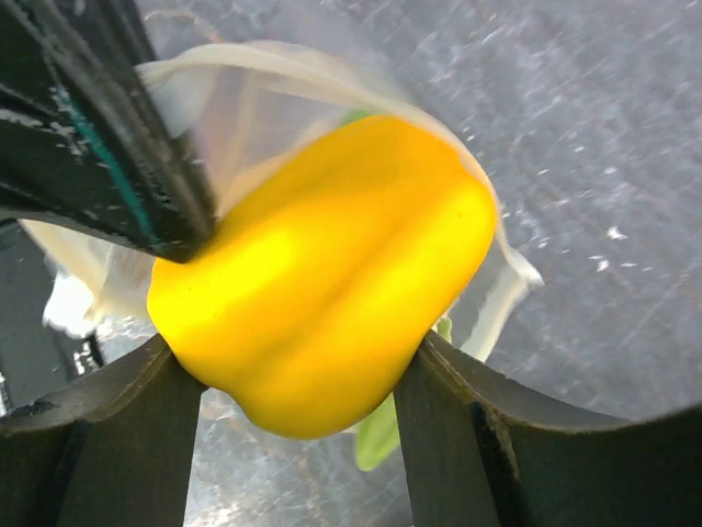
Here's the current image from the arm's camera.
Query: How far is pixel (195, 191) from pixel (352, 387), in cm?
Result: approx. 5.4 centimetres
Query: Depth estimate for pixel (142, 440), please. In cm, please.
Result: approx. 8.1 centimetres
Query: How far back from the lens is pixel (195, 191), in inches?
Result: approx. 3.4 inches
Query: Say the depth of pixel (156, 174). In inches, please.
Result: approx. 3.0 inches
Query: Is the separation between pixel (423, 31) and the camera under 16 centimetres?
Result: no
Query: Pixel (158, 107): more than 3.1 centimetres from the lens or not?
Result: yes
